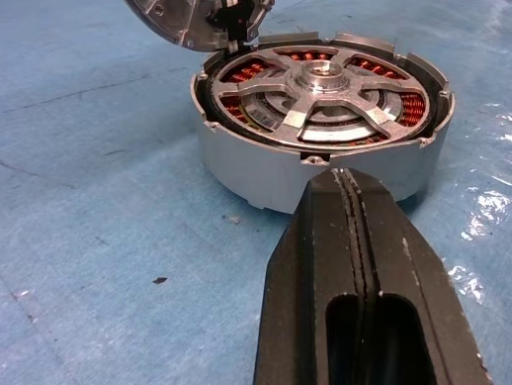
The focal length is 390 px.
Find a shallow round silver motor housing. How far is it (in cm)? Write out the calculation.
Location: (300, 105)
Opposite edges: (200, 133), (454, 104)
Size in the image = sqrt((454 - 200)^2 + (133 - 104)^2) = 256 px
Real size: about 8.8 cm
Distance from the camera = focal length * real size / size in the image = 390 * 8.8 / 256 = 13.4 cm
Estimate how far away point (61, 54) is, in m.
0.226
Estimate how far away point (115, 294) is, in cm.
10.7
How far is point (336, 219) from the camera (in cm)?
7.3
